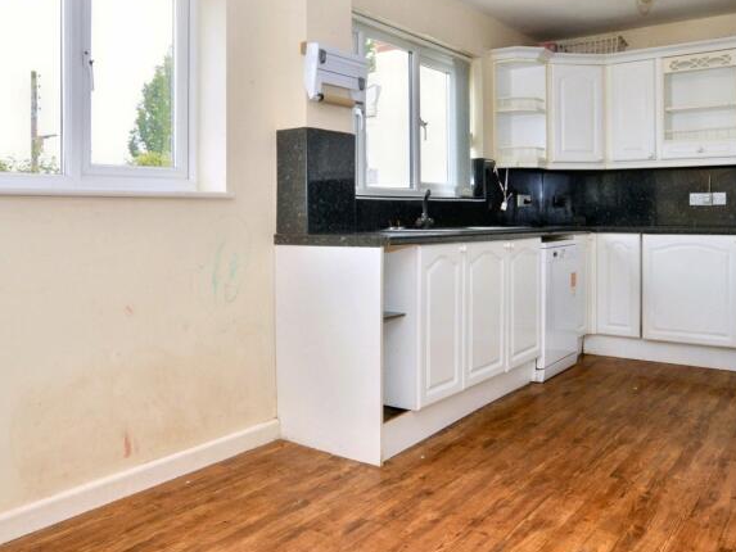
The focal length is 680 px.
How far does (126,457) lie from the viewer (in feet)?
8.51

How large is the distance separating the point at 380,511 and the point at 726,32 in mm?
4417

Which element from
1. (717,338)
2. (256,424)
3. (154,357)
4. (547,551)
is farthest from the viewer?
(717,338)

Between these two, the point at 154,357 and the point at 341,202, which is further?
the point at 341,202

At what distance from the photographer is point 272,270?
3.19m

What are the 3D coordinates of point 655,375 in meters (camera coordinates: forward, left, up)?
(4.56, -1.86, -0.63)

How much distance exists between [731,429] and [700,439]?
0.27 m

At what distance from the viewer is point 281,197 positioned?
318 cm

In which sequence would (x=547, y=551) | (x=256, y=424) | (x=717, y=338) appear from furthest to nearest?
(x=717, y=338), (x=256, y=424), (x=547, y=551)

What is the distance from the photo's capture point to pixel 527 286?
4.06 meters

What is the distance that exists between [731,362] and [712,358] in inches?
4.6

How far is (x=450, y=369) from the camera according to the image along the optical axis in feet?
10.8

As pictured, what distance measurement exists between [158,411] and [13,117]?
123 centimetres

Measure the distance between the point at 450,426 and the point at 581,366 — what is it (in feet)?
5.70

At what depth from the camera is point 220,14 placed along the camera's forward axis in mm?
2888

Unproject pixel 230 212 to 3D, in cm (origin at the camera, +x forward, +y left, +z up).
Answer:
(295, 61, 28)

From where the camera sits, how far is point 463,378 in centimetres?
340

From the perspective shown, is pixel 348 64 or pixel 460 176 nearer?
pixel 348 64

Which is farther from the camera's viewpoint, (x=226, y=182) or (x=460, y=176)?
(x=460, y=176)

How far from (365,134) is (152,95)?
1421 mm

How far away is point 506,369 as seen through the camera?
12.6 feet

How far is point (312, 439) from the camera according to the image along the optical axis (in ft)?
10.3

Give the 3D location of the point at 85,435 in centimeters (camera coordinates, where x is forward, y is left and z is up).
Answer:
(245, 102, -57)
